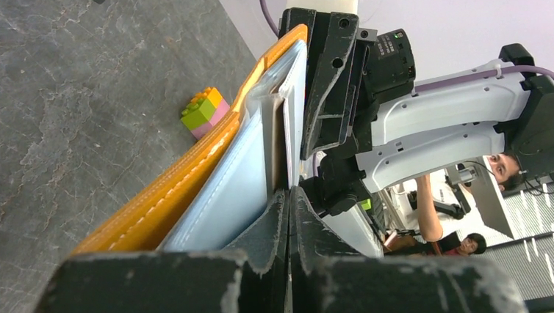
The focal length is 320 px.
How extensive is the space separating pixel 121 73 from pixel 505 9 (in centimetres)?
69.9

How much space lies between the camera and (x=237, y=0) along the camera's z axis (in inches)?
25.98

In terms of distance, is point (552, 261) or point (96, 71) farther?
point (552, 261)

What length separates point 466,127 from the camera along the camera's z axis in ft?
1.36

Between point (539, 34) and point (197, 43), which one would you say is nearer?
point (197, 43)

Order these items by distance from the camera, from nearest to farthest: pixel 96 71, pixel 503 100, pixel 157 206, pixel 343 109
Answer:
pixel 157 206
pixel 343 109
pixel 96 71
pixel 503 100

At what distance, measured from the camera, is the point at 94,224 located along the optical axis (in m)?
0.26

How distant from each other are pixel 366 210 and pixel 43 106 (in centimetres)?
92.8

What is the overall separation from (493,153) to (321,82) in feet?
1.09

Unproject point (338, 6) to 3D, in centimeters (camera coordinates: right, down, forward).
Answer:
(4.9, -12.0, 24.9)

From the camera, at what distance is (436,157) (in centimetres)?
43.6

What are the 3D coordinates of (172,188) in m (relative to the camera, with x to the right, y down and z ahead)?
(-0.027, 0.008, 0.083)

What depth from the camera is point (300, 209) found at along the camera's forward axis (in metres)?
0.11

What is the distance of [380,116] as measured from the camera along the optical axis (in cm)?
36.3

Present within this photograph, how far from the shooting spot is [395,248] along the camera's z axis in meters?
3.46

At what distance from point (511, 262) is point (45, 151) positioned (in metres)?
4.88

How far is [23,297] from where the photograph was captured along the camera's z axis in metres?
0.20

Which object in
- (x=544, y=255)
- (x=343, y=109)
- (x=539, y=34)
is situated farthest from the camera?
(x=544, y=255)

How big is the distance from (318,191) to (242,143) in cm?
41.8

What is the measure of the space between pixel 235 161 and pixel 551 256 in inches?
197.09

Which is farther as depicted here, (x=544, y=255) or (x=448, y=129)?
(x=544, y=255)

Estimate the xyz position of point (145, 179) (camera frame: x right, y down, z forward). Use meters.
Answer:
(-0.128, 0.022, 0.317)

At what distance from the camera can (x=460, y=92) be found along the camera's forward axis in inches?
13.98
